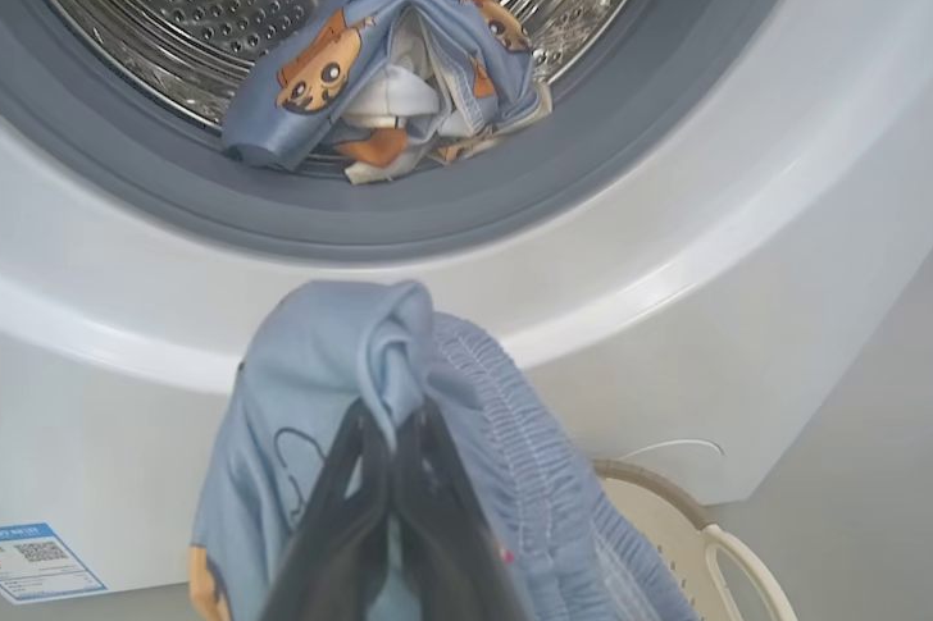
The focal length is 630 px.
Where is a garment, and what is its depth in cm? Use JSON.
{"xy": [396, 85], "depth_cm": 28.9}
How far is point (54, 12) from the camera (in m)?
0.28
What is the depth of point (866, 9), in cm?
25.2
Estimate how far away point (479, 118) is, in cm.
30.0
